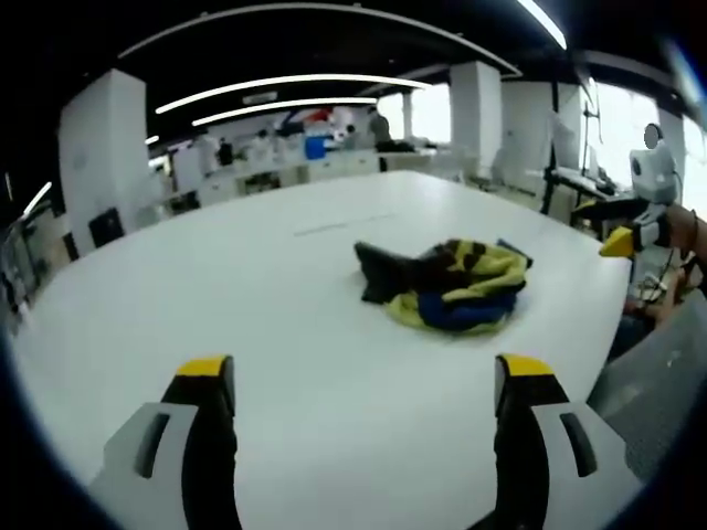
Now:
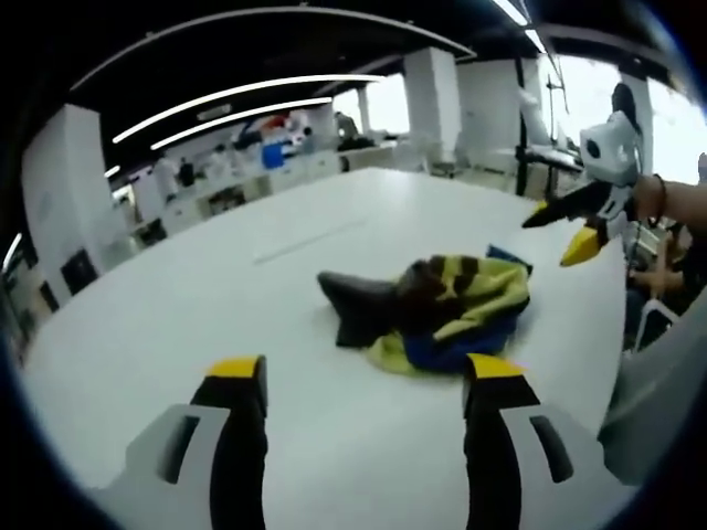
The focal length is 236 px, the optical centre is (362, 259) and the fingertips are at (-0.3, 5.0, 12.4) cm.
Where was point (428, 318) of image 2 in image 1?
[439, 282]
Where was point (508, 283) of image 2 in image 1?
[508, 267]
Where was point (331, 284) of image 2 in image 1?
[366, 250]
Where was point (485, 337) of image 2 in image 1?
[486, 307]
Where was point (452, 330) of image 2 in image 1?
[458, 296]
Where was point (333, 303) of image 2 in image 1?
[363, 266]
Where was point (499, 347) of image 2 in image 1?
[497, 318]
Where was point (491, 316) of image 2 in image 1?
[492, 291]
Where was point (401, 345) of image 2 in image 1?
[416, 302]
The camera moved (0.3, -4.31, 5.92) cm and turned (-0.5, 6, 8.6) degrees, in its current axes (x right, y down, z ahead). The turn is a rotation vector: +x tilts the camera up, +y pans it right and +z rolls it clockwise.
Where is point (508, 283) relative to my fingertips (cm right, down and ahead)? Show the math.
Same point in image 1: (508, 267)
Lens distortion: too large to triangulate
Depth by eye ≈ 20.7 cm
Right of the camera ≈ 15.1 cm
Down from the camera ≈ 2.4 cm
Offset = (right, down, depth) - fingertips = (15.1, 2.4, 20.7) - (-0.3, 5.0, 12.4) = (15.4, -2.6, 8.3) cm
If I closed now, would that point be between the fingertips? no
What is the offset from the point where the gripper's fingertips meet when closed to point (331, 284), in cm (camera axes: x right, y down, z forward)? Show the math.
Same point in image 1: (366, 250)
Lens distortion: small
Corrected for the turn = (366, 250) rotated by (0.5, -6, -8.6) degrees = (340, 249)
Parallax in y = 249 - 284 = -35 px
Pixels from centre = 249 - 259 = -10 px
Depth = (focal length × move down - pixels from centre × move ahead) / parallax = (236 × (-4.31) - (-10) × 5.92) / (-35) = (-1017.16 - (-59.2)) / (-35) = -957.96 / (-35) = 27.4 cm
Right of the camera = (x - centre x) × depth / focal length = (331 - 362) × 27.4 / 236 = -3.6 cm
Down from the camera = (y - centre y) × depth / focal length = (284 - 259) × 27.4 / 236 = 2.9 cm
Offset = (right, down, depth) - fingertips = (-3.6, 2.9, 27.4) - (-0.3, 5.0, 12.4) = (-3.3, -2.1, 15.0) cm
If I closed now, would that point be between the fingertips? no
